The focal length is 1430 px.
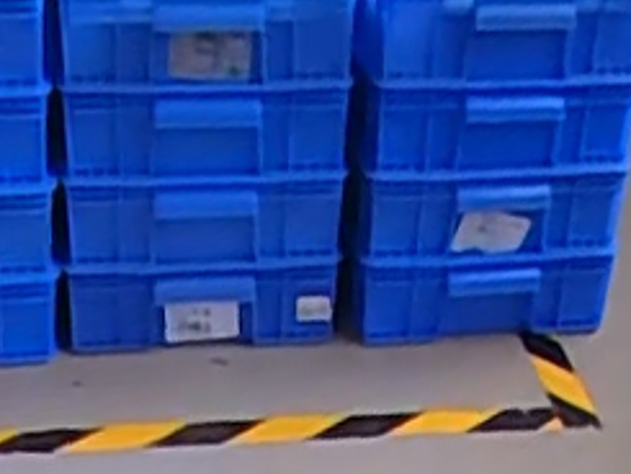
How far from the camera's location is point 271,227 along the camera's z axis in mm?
1485

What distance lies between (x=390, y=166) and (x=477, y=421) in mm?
279

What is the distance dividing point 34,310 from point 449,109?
1.562 feet

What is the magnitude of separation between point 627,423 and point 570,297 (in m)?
0.19

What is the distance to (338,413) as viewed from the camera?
1.46 metres

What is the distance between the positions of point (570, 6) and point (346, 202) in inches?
12.11

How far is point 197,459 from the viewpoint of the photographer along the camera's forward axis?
1385 millimetres

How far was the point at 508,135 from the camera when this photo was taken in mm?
1492

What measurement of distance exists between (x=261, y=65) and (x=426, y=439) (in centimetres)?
41.0

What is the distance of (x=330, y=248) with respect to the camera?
59.97 inches

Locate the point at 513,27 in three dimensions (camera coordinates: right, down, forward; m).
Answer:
(0.203, -0.215, 1.458)

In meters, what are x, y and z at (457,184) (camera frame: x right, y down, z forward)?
(0.149, -0.056, 1.503)

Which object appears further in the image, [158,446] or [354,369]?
[354,369]

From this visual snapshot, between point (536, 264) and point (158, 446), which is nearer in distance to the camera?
point (158, 446)

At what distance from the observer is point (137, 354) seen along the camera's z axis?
5.000 ft

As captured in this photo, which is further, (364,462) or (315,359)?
(315,359)

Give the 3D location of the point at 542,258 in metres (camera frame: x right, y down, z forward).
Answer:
(0.249, 0.024, 1.567)

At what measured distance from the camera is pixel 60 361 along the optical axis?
1.50 metres

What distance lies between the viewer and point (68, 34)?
1.40m

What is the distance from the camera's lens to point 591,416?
57.43 inches

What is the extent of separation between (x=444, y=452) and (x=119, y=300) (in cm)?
37.5
